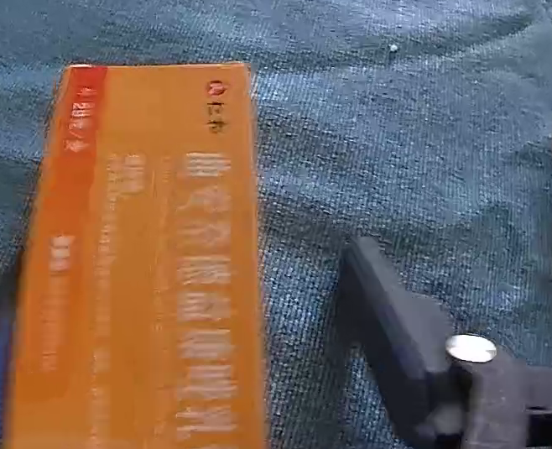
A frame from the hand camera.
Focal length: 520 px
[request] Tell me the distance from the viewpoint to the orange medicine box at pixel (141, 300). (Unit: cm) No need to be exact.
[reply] 9cm
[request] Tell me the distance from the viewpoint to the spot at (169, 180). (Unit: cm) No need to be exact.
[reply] 10cm
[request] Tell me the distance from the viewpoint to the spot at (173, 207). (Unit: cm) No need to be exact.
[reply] 10cm
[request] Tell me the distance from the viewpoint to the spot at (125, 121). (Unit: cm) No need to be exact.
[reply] 11cm
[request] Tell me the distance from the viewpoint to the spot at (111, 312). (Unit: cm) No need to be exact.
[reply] 9cm
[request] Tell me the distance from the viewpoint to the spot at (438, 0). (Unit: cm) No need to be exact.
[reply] 17cm
